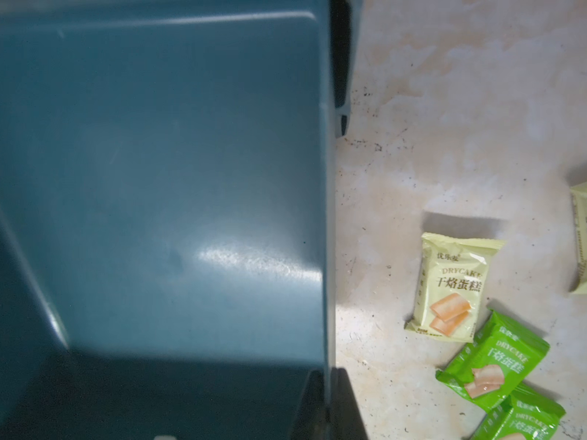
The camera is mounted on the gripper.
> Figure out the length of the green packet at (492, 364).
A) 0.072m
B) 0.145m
A
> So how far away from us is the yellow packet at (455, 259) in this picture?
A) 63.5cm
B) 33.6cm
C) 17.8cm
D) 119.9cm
C
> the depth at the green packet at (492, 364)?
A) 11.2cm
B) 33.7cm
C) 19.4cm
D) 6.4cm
C
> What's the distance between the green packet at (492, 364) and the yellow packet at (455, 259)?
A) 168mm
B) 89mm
B
